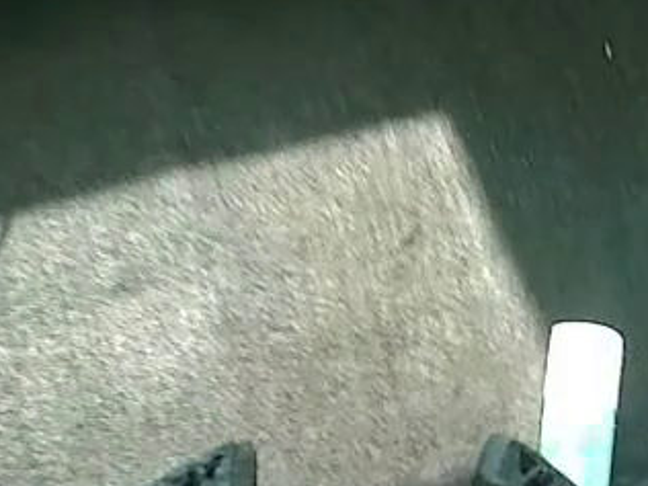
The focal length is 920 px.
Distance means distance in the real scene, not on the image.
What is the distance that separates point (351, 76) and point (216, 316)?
0.310ft

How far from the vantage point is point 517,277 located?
0.953 ft

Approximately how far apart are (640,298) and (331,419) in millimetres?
105

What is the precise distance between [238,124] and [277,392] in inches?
3.59

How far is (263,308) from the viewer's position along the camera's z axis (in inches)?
11.18

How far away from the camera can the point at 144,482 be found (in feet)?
0.863

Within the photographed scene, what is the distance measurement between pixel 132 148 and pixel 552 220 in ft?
0.451

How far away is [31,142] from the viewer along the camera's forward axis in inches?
11.96

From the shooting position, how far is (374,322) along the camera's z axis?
28.3cm

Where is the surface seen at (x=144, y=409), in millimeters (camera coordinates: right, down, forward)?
(-53, 49, 271)

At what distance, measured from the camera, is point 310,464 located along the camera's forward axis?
0.267 meters

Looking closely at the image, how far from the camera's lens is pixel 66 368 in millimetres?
276

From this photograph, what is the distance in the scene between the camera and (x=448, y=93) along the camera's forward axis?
1.030 feet

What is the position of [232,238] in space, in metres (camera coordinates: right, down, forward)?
(-0.029, -0.001, 0.292)

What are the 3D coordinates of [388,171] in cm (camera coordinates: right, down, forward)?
(2.1, -2.3, 30.3)

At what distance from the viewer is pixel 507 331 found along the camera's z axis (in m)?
0.284

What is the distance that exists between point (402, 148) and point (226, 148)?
0.188 ft

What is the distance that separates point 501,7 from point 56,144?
157 mm
